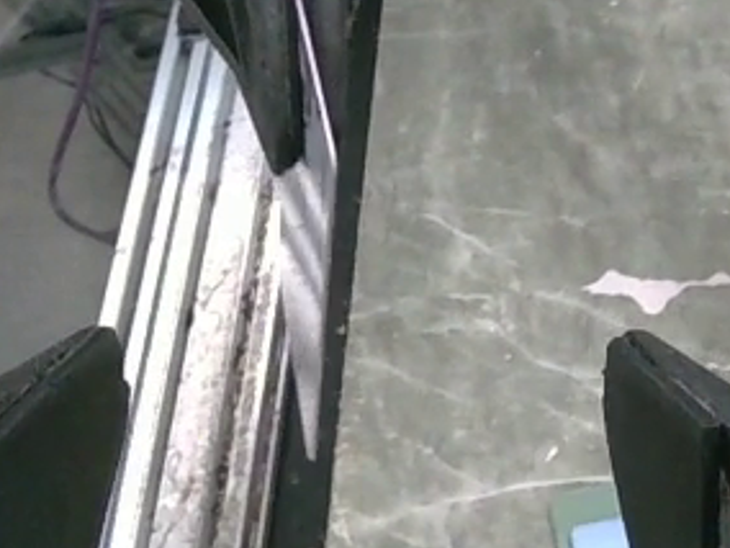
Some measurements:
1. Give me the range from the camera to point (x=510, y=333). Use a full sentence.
Point (x=510, y=333) has a depth from the camera of 420 mm.
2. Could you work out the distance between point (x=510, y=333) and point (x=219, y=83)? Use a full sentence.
In the real scene, point (x=510, y=333) and point (x=219, y=83) are separated by 211 mm, point to point.
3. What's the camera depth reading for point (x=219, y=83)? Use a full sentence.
The range from the camera to point (x=219, y=83) is 524 mm.
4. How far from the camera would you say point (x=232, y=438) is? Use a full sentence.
Point (x=232, y=438) appears at a camera distance of 438 mm.
